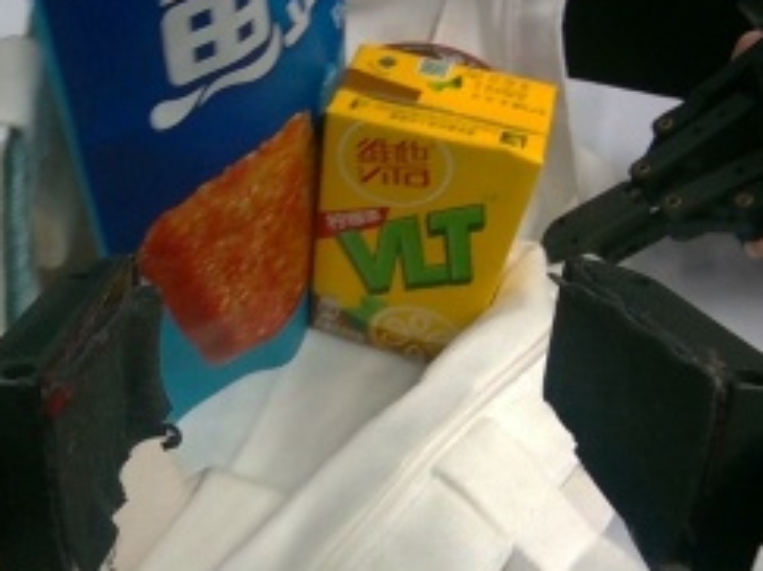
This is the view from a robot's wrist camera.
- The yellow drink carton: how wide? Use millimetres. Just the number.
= 62
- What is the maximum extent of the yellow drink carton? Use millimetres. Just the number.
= 111
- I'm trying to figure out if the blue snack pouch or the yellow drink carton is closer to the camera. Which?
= blue snack pouch
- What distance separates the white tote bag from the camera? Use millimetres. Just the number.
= 165
